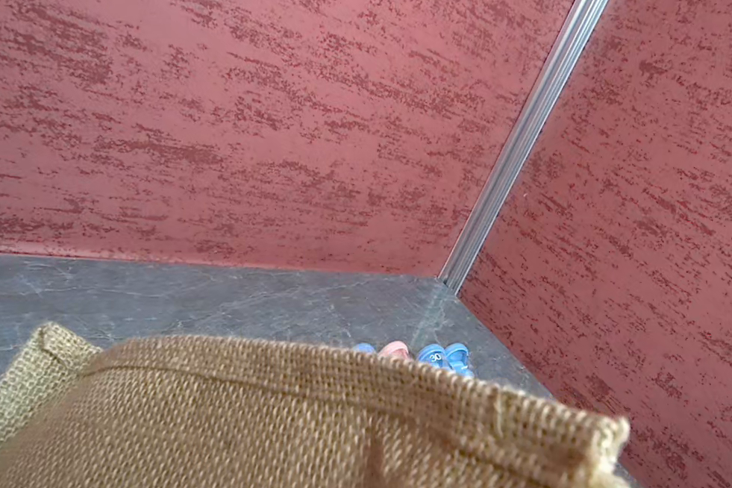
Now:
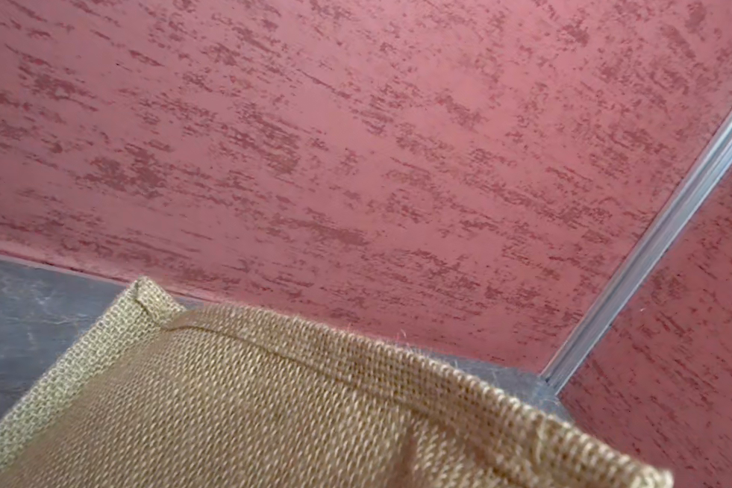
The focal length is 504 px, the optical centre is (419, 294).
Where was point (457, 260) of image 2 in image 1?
[330, 167]
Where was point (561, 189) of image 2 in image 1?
[428, 75]
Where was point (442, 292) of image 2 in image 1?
[321, 206]
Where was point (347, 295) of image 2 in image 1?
[212, 224]
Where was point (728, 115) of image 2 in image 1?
out of view
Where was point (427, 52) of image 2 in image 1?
out of view
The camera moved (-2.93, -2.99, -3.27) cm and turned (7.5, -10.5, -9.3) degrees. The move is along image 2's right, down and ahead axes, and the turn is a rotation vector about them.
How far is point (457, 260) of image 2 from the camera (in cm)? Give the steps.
Match in image 1: (330, 167)
Lens distortion: small, but non-square pixels can throw off triangulation
Depth by eye ≈ 74.7 cm
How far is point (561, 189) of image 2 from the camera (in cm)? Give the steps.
Match in image 1: (428, 75)
Lens distortion: small, but non-square pixels can throw off triangulation
Depth by eye ≈ 74.9 cm
